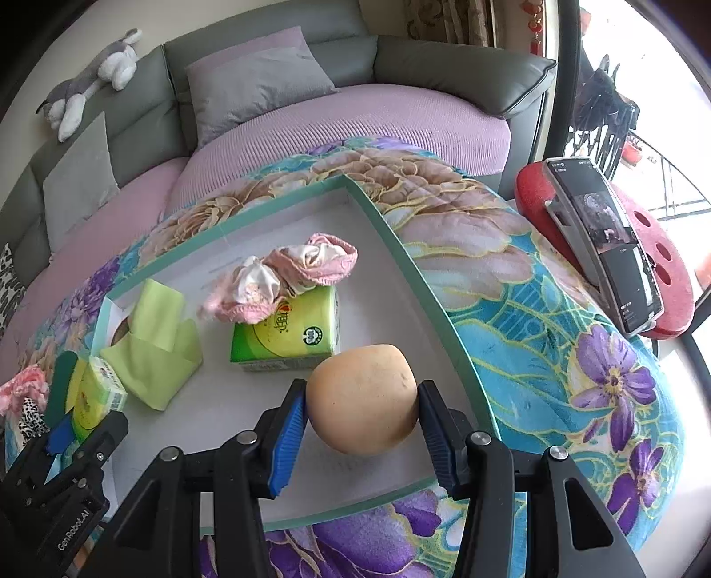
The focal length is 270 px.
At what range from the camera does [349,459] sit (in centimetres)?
12.8

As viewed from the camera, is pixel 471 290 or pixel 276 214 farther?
pixel 276 214

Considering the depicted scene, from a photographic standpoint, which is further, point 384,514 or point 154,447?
point 154,447

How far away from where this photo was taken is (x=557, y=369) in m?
0.121

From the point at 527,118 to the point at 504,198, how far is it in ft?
0.869

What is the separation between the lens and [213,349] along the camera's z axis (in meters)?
0.175

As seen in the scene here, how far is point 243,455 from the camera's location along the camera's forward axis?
67 mm

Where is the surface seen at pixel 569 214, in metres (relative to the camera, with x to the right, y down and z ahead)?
(0.171, -0.081, 0.164)

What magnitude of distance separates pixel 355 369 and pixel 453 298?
83 mm

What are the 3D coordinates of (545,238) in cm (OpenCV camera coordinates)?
(15.8, -6.4, 18.8)

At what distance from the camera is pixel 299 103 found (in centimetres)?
53.9

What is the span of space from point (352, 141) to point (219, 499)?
41.6cm

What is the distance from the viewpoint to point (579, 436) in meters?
0.101

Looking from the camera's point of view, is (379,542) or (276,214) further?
(276,214)

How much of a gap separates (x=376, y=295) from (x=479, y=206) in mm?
126

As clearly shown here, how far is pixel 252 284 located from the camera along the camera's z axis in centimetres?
12.9

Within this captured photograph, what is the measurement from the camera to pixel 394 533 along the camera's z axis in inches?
4.14

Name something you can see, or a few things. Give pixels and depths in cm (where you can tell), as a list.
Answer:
- red stool [670,266]
- phone [609,245]
- beige soft ball [365,400]: 10.3 cm
- grey sofa [444,66]
